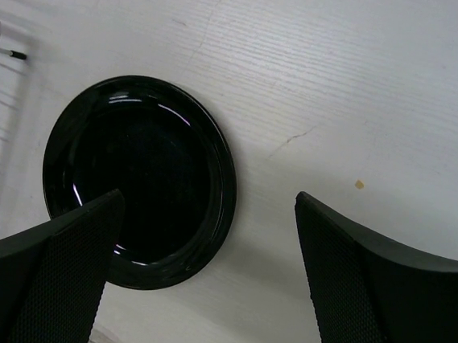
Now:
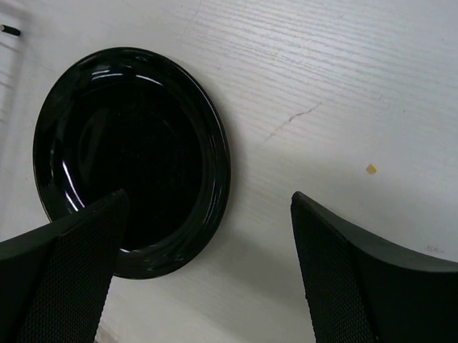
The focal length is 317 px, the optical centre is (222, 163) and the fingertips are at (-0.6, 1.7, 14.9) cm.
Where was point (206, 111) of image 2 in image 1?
[212, 133]
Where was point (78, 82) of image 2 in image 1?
[94, 106]
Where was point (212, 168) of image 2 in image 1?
[219, 184]
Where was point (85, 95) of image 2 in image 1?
[98, 117]
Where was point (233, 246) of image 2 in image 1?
[239, 255]
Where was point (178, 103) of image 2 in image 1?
[185, 126]
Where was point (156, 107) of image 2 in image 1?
[163, 129]
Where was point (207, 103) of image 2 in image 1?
[213, 125]
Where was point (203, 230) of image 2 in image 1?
[212, 242]
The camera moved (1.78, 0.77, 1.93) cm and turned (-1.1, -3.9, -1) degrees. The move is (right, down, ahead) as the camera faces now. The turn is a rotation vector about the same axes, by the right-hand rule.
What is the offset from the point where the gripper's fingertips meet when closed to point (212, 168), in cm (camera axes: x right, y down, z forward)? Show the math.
Same point in image 1: (219, 184)
Lens distortion: small
Corrected for the turn = (219, 184) rotated by (1.1, 3.9, 1) degrees = (240, 178)
Parallax in x = 240 − 212 = 28 px
Pixels from centre = 240 − 222 = 18 px
Depth = (focal length × move right − pixels from centre × move ahead) ÷ parallax = (317 × 1.78 − 18 × 1.93) ÷ 28 = (564.26 − 34.74) ÷ 28 = 529.52 ÷ 28 = 18.9 cm
Right of the camera = (x − centre x) × depth ÷ focal length = (212 − 222) × 18.9 ÷ 317 = -0.6 cm
Down from the camera = (y − centre y) × depth ÷ focal length = (168 − 163) × 18.9 ÷ 317 = 0.3 cm
Offset = (right, down, depth) − fingertips = (-0.6, 0.3, 18.9) − (-0.6, 1.7, 14.9) = (0.0, -1.4, 4.0) cm
Between the fingers? no
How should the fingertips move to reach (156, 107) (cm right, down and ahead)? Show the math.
Same point in image 1: (163, 129)
Lens distortion: small
Corrected for the turn = (163, 129) rotated by (1.1, 3.9, 1) degrees = (186, 122)
Parallax in x = 186 − 156 = 30 px
Pixels from centre = 186 − 222 = -36 px
Depth = (focal length × move right − pixels from centre × move ahead) ÷ parallax = (317 × 1.78 − (-36) × 1.93) ÷ 30 = (564.26 − (-69.48)) ÷ 30 = 633.74 ÷ 30 = 21.1 cm
Right of the camera = (x − centre x) × depth ÷ focal length = (156 − 222) × 21.1 ÷ 317 = -4.4 cm
Down from the camera = (y − centre y) × depth ÷ focal length = (107 − 163) × 21.1 ÷ 317 = -3.7 cm
Offset = (right, down, depth) − fingertips = (-4.4, -3.7, 21.1) − (-0.6, 1.7, 14.9) = (-3.8, -5.4, 6.2) cm
Between the fingers? no
